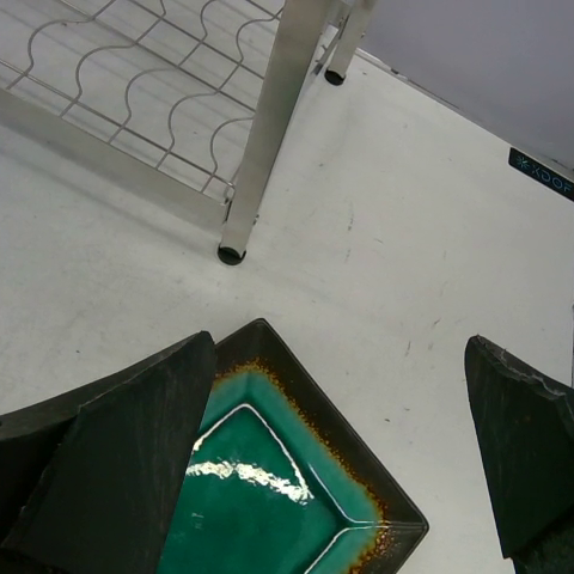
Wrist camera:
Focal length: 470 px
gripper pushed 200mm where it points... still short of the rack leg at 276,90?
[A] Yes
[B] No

[B]

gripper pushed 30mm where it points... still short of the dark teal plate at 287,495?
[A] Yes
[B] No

[B]

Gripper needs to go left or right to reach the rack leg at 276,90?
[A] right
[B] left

[B]

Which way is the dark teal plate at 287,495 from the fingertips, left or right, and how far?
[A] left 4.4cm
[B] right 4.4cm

[A]

